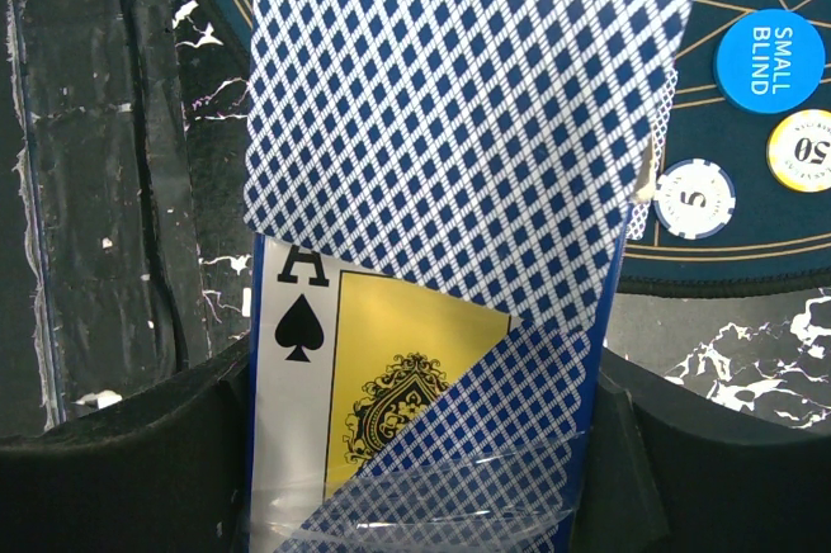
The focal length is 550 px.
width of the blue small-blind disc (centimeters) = 5.0
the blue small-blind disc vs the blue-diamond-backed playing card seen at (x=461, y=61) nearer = blue-diamond-backed playing card
